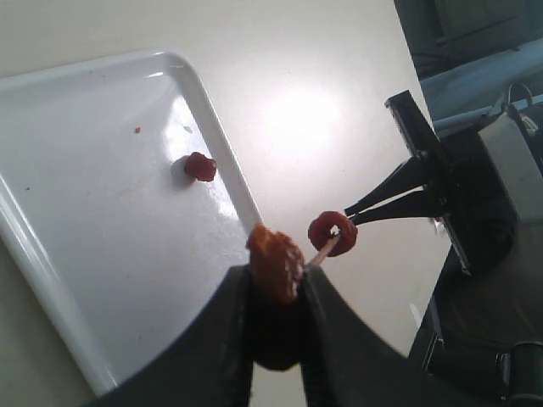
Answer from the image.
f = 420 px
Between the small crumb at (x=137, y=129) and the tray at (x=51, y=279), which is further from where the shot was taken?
The small crumb is further away.
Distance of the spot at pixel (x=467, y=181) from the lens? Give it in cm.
The camera is 29.6 cm from the spot at pixel (x=467, y=181).
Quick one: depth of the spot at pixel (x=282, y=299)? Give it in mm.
The depth is 102 mm.
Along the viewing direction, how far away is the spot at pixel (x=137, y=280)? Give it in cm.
Depth: 28.9 cm.
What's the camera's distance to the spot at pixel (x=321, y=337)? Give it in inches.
It's about 3.1 in away.
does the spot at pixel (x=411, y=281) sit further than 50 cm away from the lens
yes
